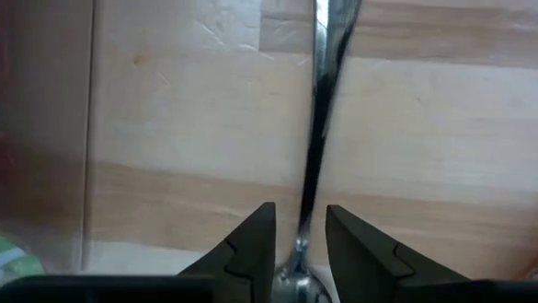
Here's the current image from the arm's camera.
### hand lined up w/ the thin shiny metal utensil at (322, 99) to within 16 mm?
no

### Please estimate how far the thin shiny metal utensil at (322, 99) lies ahead of the gripper tips along its pointing axis. [millimetres] Tell me briefly.
Around 24 mm forward.

